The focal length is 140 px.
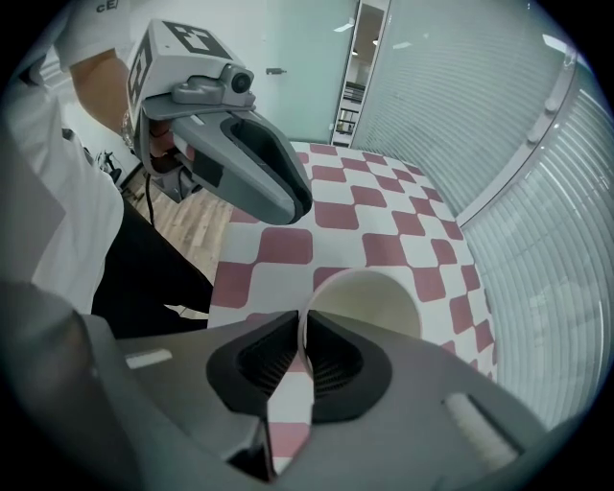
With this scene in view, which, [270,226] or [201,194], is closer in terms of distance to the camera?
[270,226]

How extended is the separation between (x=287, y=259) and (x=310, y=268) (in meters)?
0.037

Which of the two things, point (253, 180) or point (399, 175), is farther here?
point (399, 175)

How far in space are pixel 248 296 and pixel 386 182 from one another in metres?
0.412

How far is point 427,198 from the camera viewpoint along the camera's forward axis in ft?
1.118

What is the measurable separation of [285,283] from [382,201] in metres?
0.276

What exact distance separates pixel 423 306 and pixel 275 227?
28.5cm

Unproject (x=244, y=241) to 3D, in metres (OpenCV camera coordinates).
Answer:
(-0.099, -0.002, 0.227)

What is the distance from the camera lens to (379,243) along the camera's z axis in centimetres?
24.7

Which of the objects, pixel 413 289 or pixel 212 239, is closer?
pixel 413 289

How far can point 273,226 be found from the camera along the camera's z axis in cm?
24.7

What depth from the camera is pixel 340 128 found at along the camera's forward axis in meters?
1.928

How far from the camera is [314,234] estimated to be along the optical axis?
0.245m

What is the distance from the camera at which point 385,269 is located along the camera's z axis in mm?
220

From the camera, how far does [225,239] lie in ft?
0.737

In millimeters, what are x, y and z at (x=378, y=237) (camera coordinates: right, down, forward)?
(137, -10, 253)

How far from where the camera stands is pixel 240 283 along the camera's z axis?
193mm

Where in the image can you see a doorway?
[350,77]
